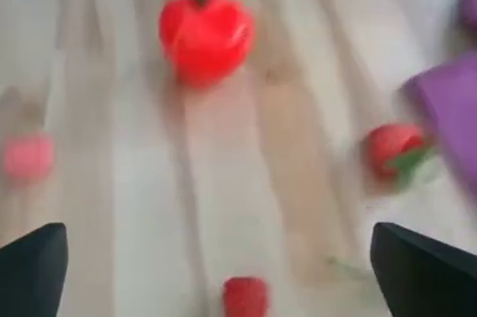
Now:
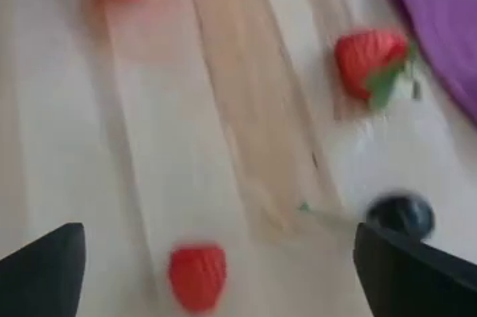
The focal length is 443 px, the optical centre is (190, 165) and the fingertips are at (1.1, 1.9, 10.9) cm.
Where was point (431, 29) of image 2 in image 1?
[451, 127]
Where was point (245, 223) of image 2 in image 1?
[286, 267]
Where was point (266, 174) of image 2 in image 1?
[305, 230]
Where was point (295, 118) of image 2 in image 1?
[330, 190]
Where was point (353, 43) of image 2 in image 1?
[378, 134]
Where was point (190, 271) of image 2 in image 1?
[239, 298]
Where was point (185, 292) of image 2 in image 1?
[234, 315]
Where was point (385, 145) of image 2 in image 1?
[408, 218]
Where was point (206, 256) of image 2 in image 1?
[253, 288]
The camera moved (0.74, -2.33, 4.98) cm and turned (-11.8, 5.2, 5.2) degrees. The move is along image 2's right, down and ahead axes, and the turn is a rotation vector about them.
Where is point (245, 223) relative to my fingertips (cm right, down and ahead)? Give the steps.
In image 1: (286, 267)
Lens distortion: small
With the camera's turn undone = (286, 267) rotated by (11.8, -5.2, -5.2) degrees = (247, 166)
Disparity in y = 166 − 223 = -57 px
Pixels from centre = 166 − 165 = 1 px
Depth = (focal length × move down − pixels from centre × move ahead) ÷ disparity = (443 × (-2.33) − 1 × 4.98) ÷ (-57) = (-1032.19 − 4.98) ÷ (-57) = -1037.17 ÷ (-57) = 18.2 cm
Right of the camera = (x − centre x) × depth ÷ focal length = (245 − 190) × 18.2 ÷ 443 = 2.3 cm
Down from the camera = (y − centre y) × depth ÷ focal length = (223 − 165) × 18.2 ÷ 443 = 2.4 cm
From the fingertips = (right, down, depth) − fingertips = (2.3, 2.4, 18.2) − (1.1, 1.9, 10.9) = (1.2, 0.5, 7.3) cm
If I closed now, would that point be between the fingertips? no
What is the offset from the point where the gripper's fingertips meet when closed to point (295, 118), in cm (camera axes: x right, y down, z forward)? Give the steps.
In image 1: (330, 190)
Lens distortion: small
With the camera's turn undone = (330, 190) rotated by (11.8, -5.2, -5.2) degrees = (286, 88)
Disparity in y = 88 − 118 = -30 px
Pixels from centre = 88 − 165 = -77 px
Depth = (focal length × move down − pixels from centre × move ahead) ÷ disparity = (443 × (-2.33) − (-77) × 4.98) ÷ (-30) = (-1032.19 − (-383.46)) ÷ (-30) = -648.73 ÷ (-30) = 21.6 cm
Right of the camera = (x − centre x) × depth ÷ focal length = (295 − 190) × 21.6 ÷ 443 = 5.1 cm
Down from the camera = (y − centre y) × depth ÷ focal length = (118 − 165) × 21.6 ÷ 443 = -2.3 cm
From the fingertips = (right, down, depth) − fingertips = (5.1, -2.3, 21.6) − (1.1, 1.9, 10.9) = (4.0, -4.2, 10.7) cm
If I closed now, would that point be between the fingertips? no
